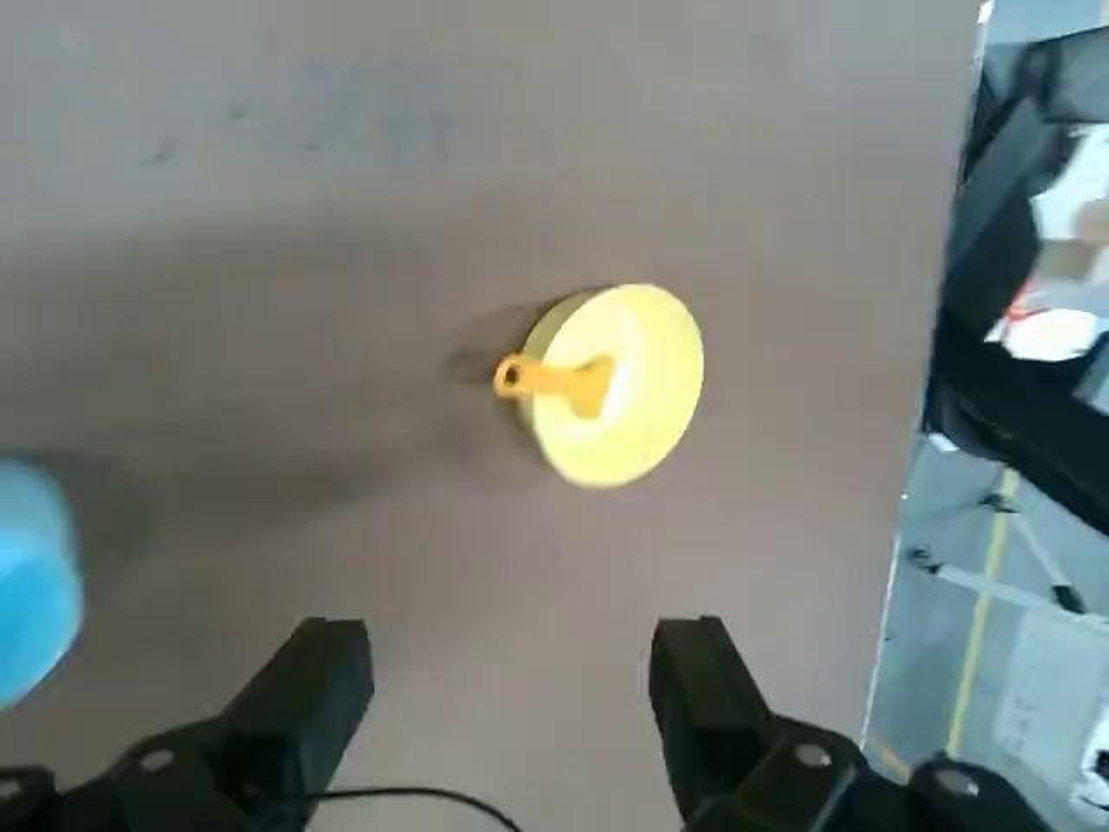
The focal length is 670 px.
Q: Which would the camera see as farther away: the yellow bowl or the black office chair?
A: the black office chair
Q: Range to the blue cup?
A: roughly 23.4cm
